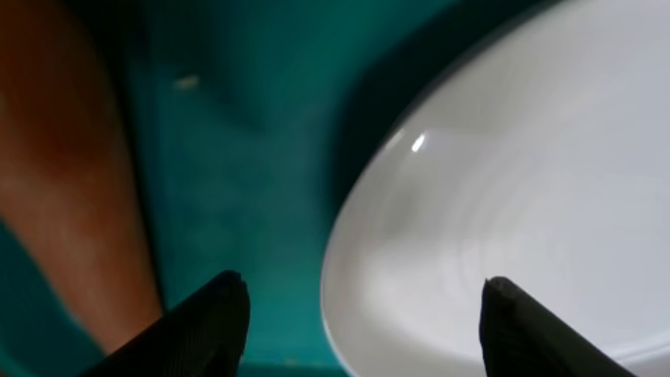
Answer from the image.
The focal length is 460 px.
Aligning the fingers with the teal tray near <310, 4>, as seen in the wrist camera, takes a vertical move of 5 cm up.
The forward distance from the fingertips along the gripper's pointing direction to the teal tray near <310, 4> is 3 cm.
In this image, the carrot near <16, 106> sits on the gripper's left.
With respect to the gripper tips, the lateral displacement of the teal tray near <310, 4> is 1 cm to the left.
